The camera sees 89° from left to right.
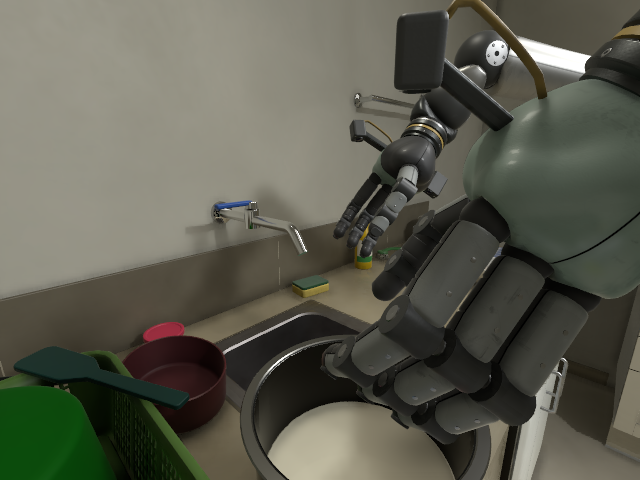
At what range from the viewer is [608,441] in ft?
4.703

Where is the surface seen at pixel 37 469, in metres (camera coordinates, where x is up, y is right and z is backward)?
(-0.178, -0.219, -0.251)

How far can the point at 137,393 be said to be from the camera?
0.368 m

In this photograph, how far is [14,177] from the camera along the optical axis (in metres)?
0.517

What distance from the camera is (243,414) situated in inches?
12.66

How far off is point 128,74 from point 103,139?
132mm

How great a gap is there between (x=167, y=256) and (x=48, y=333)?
24.2 centimetres

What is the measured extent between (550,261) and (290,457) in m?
0.391

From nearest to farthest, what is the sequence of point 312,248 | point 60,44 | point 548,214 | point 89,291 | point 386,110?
1. point 548,214
2. point 60,44
3. point 89,291
4. point 312,248
5. point 386,110

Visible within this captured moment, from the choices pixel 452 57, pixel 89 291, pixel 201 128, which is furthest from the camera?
pixel 452 57

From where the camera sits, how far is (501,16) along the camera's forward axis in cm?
183.2

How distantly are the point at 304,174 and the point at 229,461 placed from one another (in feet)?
2.430

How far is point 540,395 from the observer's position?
0.900 meters

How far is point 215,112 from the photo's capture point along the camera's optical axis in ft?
2.431

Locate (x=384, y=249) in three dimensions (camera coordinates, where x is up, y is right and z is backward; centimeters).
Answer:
(-3.7, 25.2, -125.9)

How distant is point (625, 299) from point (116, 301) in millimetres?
2279

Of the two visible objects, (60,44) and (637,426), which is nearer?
(60,44)

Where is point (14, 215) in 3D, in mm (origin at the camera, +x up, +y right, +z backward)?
(40, -497, -525)

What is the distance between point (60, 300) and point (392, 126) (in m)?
1.171

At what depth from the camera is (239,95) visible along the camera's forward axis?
0.777 meters

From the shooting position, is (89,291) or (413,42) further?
(89,291)

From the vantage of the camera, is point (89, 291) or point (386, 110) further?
point (386, 110)

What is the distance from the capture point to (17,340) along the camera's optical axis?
21.58 inches
